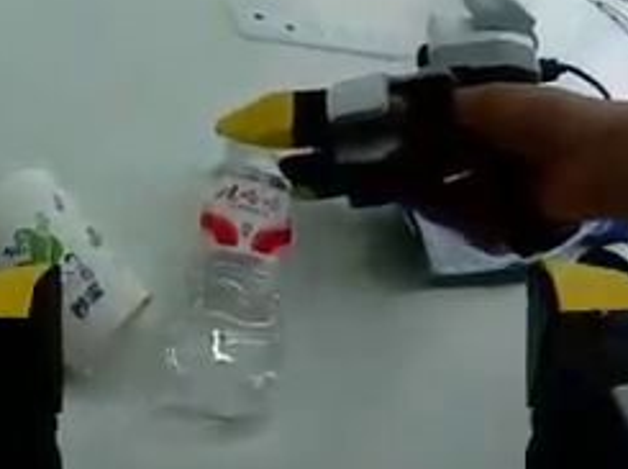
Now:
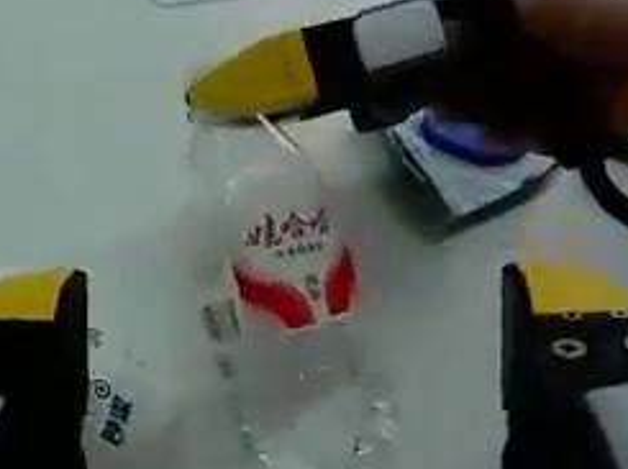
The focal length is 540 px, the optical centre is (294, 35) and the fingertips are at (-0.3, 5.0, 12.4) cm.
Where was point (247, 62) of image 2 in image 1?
[259, 108]
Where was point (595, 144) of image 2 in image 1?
[541, 232]
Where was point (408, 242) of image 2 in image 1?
[385, 280]
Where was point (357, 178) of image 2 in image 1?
[358, 216]
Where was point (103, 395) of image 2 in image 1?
[85, 278]
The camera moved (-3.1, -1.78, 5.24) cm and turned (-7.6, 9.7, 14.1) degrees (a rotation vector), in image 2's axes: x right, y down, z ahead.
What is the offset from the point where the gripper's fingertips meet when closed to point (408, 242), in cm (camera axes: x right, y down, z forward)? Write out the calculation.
Same point in image 1: (385, 280)
Lens distortion: too large to triangulate
Estimated depth ≈ 29.2 cm
Right of the camera ≈ 6.6 cm
Down from the camera ≈ 12.0 cm
Offset = (right, down, depth) − fingertips = (6.6, 12.0, 29.2) − (-0.3, 5.0, 12.4) = (6.9, 7.0, 16.8) cm
Between the fingers? no
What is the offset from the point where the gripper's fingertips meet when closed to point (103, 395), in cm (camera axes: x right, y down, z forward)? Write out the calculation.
Same point in image 1: (85, 278)
Lens distortion: too large to triangulate
Estimated depth ≈ 13.2 cm
Right of the camera ≈ -5.9 cm
Down from the camera ≈ 11.1 cm
Offset = (right, down, depth) − fingertips = (-5.9, 11.1, 13.2) − (-0.3, 5.0, 12.4) = (-5.6, 6.1, 0.8) cm
Between the fingers? no
